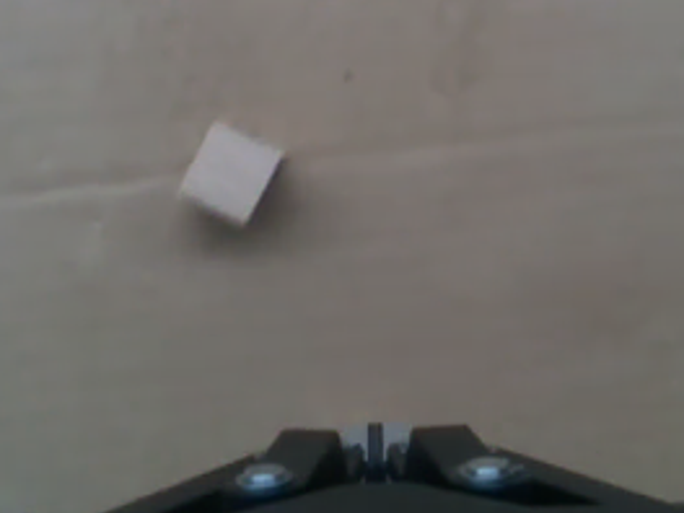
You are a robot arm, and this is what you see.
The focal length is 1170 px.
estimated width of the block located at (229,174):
1.9 centimetres
